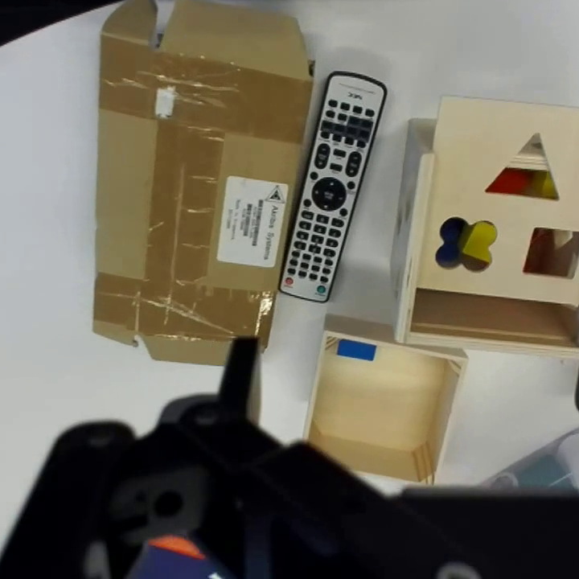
Width across the remote, please.
(A) 0.047 m (B) 0.014 m (C) 0.031 m (D) 0.021 m
Answer: (A) 0.047 m
What's the physical length of the remote?
(A) 0.201 m (B) 0.100 m (C) 0.404 m (D) 0.050 m
Answer: (A) 0.201 m
What's the camera's distance to the remote?
(A) 0.473 m (B) 0.739 m
Answer: (A) 0.473 m
